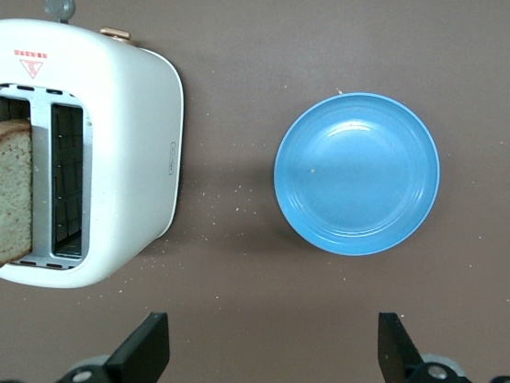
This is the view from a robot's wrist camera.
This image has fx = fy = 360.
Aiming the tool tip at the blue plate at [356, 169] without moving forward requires eight centimetres to the right and six centimetres up.
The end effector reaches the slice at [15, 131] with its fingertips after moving twenty centimetres to the left, nine centimetres up and eleven centimetres forward.
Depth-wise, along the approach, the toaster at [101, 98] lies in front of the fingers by twelve centimetres.
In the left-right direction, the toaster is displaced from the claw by fourteen centimetres to the left.
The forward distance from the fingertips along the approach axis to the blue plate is twenty-nine centimetres.
